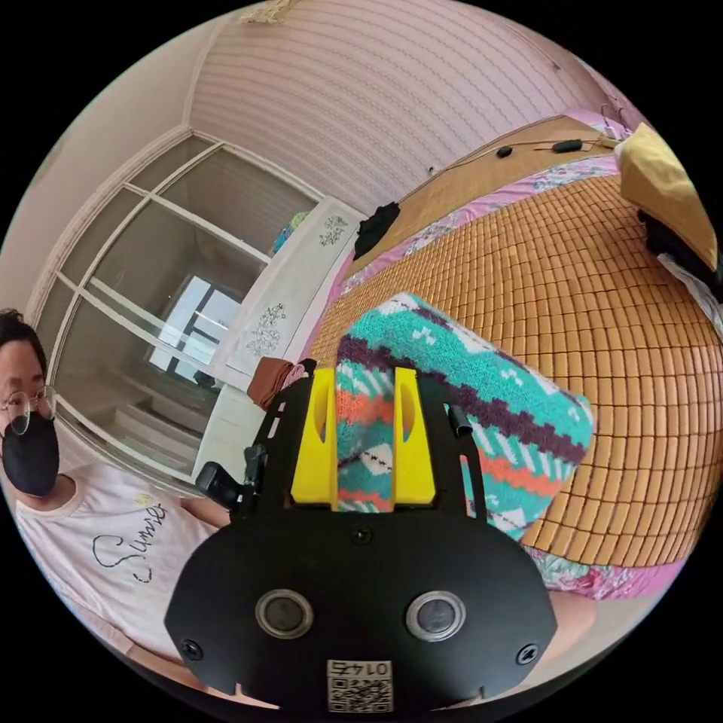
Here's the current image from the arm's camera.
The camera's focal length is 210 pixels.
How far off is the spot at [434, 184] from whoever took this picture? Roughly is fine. Its depth is about 114 centimeters.
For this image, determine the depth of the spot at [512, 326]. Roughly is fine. The spot at [512, 326] sits about 37 centimeters away.
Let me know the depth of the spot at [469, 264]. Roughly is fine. Looks like 55 centimeters.
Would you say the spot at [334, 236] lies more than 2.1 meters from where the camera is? No.
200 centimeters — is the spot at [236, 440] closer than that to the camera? Yes.
